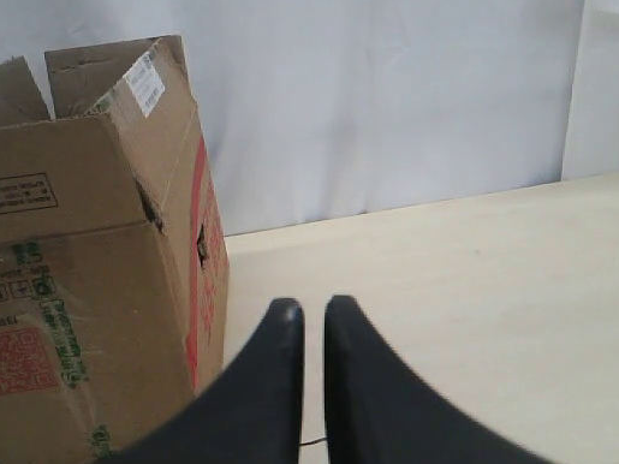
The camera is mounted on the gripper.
Could you estimate how far the spot at pixel (376, 301) is from the camera, in centimeters? Round it. Digits only.
54
Is the spot at pixel (612, 404) further back in the scene than the spot at pixel (76, 356)? Write 1 for yes and 0 for no.
1
how far between the spot at pixel (93, 373) and the spot at pixel (226, 39)
In centimeters, please. Round it. Digits only.
37
the depth at the spot at pixel (190, 232), in centimeters? Round it. Digits only.
41
The spot at pixel (394, 170) is how far from the camera, in centimeters? Round it. Digits only.
69
what is distance of the spot at pixel (226, 39) to the camera
In centimeters, please. Round it. Digits only.
59
